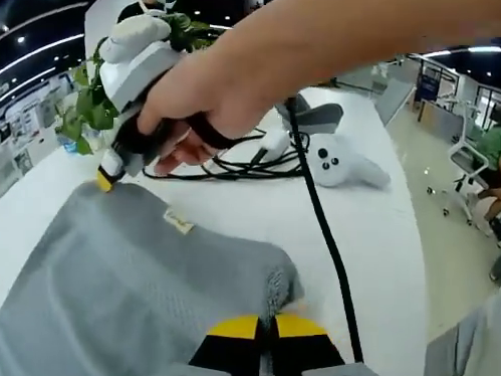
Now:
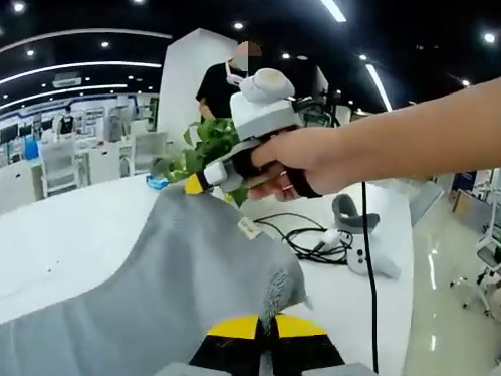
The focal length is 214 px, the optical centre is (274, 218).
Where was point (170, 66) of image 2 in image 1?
[90, 31]
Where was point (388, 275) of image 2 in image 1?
[370, 184]
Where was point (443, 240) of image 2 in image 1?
[411, 149]
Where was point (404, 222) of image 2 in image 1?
[373, 121]
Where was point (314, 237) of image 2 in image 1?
[251, 146]
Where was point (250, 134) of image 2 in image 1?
moved
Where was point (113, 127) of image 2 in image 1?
[46, 111]
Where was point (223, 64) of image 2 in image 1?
[136, 3]
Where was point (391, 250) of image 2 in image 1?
[368, 150]
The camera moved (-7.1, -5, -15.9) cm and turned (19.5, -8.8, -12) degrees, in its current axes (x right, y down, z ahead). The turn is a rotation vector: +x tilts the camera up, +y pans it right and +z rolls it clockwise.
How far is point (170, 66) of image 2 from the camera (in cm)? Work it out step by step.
Match in image 1: (90, 31)
Lens distortion: too large to triangulate
Depth by eye ≈ 273.3 cm
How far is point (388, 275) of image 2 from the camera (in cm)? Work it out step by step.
Match in image 1: (370, 184)
Lens distortion: too large to triangulate
Depth by eye ≈ 44.5 cm
